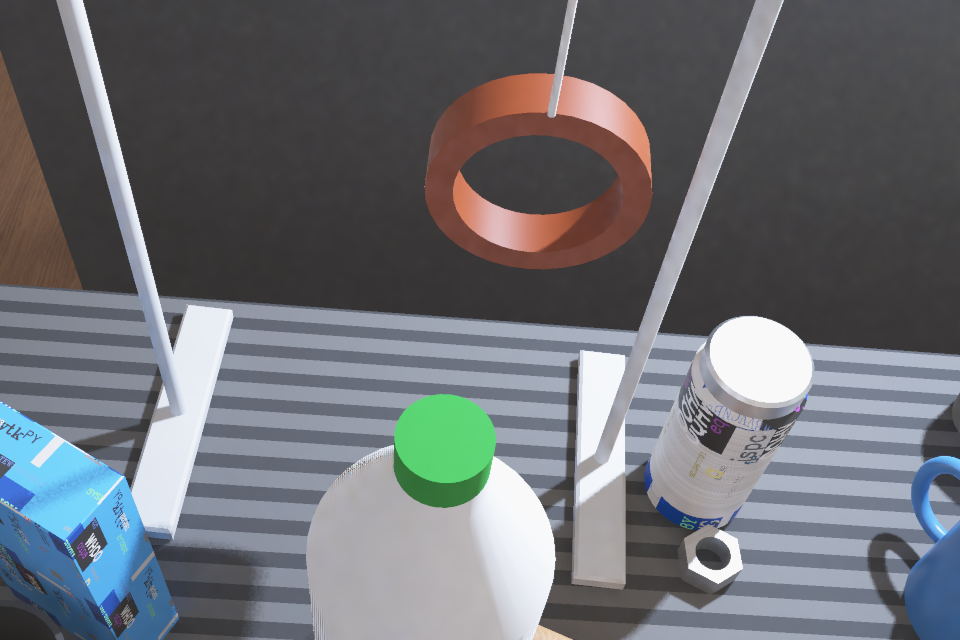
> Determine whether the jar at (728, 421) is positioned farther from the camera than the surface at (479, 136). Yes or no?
yes
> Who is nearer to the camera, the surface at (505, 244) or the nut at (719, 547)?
the surface at (505, 244)
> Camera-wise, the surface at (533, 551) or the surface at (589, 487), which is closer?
the surface at (533, 551)
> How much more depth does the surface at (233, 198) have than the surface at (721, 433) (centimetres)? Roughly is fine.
42 cm
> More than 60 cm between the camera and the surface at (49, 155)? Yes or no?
yes
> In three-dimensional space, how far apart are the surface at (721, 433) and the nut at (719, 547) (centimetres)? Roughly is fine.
11 cm
